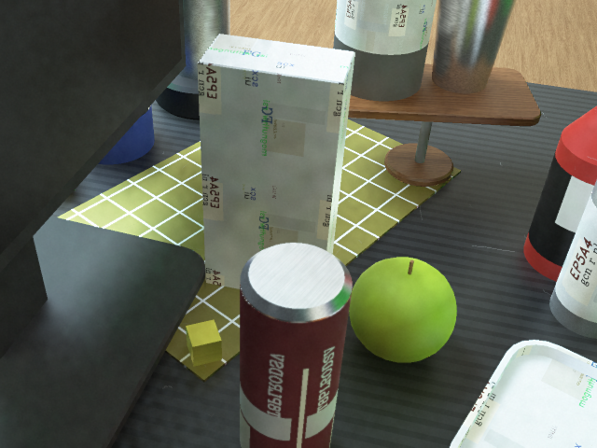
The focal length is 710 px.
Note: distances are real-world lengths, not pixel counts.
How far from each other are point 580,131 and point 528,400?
0.183m

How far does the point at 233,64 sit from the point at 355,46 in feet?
0.568

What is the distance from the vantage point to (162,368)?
452 millimetres

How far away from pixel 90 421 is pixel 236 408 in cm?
8.6

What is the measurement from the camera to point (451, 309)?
44.2cm

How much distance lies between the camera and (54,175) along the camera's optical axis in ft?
1.420

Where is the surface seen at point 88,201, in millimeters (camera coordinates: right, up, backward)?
(-174, 19, -579)

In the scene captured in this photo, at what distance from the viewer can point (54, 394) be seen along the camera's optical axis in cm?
41.7

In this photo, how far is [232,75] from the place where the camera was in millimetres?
402

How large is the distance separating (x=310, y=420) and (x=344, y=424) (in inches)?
2.79

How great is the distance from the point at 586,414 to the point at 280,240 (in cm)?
21.9

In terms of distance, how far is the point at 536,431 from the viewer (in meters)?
0.428

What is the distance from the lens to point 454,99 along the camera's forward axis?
0.577 meters

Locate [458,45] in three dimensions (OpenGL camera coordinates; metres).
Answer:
(0.125, 0.140, -0.558)

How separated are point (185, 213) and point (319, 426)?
0.254 metres

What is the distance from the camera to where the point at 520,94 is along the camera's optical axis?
0.589 m

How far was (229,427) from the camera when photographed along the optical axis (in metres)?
0.421

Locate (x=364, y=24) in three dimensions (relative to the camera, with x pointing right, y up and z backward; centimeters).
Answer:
(4.9, 15.0, -53.4)
